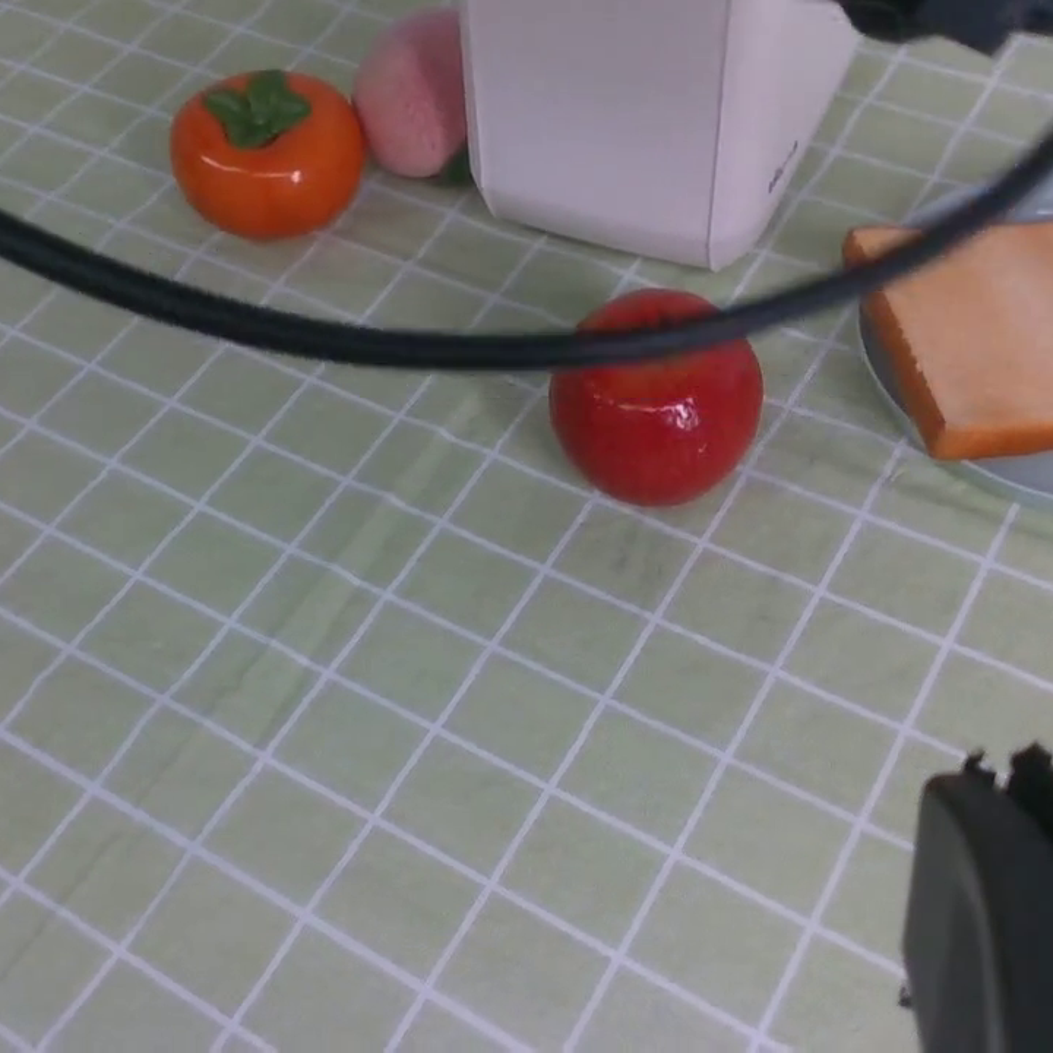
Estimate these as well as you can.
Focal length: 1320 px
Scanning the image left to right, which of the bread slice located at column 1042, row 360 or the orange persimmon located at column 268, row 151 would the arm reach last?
The bread slice
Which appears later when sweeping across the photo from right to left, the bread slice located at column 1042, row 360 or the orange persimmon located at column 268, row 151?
The orange persimmon
